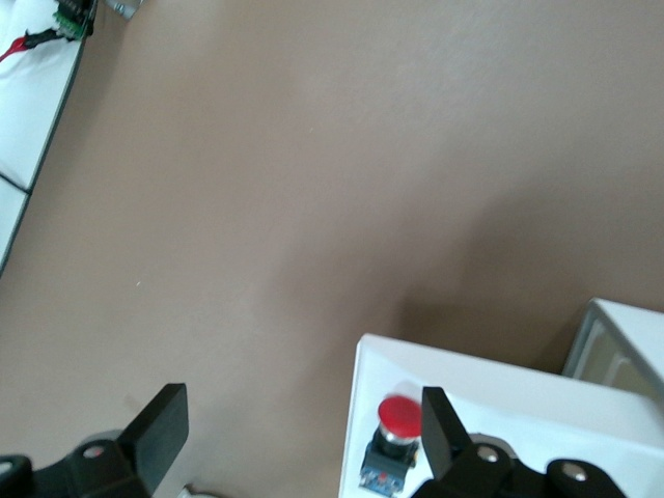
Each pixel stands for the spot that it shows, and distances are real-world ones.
Q: distance from pixel (455, 435) to pixel (499, 244)? Reply in plain English.
A: The distance is about 0.326 m.
Q: So how far away from us is pixel (626, 193) in this picture? Reply in plain English.
A: 0.365 m or so.
Q: I'd like to know the distance between pixel (626, 193) and pixel (240, 177). Reply in plain English.
A: About 0.388 m apart.
Q: Distance from camera: which is greater, pixel (571, 283) or pixel (66, 307)? Reply in plain English.
A: Pixel (66, 307), by depth.
Q: Depth comparison between pixel (499, 244) and pixel (455, 435): which is farther? Reply in plain English.
A: I'd go with pixel (499, 244).
